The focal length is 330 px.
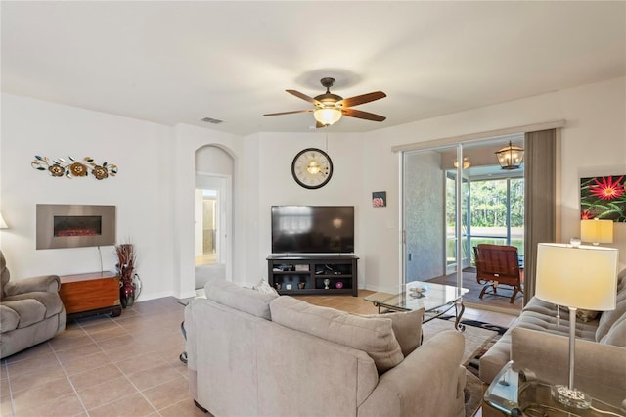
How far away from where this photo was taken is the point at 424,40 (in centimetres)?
277

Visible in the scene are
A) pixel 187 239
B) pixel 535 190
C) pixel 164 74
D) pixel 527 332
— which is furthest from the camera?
pixel 187 239

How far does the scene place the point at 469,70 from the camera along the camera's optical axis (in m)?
3.37

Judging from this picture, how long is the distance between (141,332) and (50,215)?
201 cm

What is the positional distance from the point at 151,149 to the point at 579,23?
533cm

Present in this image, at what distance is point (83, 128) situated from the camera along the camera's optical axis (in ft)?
15.0

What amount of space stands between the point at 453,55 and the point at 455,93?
1.05 meters

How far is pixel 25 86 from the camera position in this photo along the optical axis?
378 cm

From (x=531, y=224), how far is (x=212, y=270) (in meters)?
6.12

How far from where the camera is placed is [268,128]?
558cm

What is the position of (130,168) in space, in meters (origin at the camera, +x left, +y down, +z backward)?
(2.75, -0.60, -5.02)

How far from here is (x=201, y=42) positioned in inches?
110

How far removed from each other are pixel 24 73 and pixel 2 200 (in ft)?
5.19

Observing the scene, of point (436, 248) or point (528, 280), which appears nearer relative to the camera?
point (528, 280)

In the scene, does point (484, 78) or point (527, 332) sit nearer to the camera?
point (527, 332)

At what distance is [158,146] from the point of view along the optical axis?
5.31 metres

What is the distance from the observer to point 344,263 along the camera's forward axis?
5688 millimetres

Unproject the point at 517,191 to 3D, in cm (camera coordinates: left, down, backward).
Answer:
(-277, -23, -449)

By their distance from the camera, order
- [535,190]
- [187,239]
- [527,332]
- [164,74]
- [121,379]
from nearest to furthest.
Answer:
[527,332] → [121,379] → [164,74] → [535,190] → [187,239]

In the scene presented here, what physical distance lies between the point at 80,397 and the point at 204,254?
6.44 m

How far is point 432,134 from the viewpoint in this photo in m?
5.02

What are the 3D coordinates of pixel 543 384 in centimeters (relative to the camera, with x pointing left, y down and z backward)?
(-124, 95, -180)

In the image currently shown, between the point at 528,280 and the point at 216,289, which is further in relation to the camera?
the point at 528,280
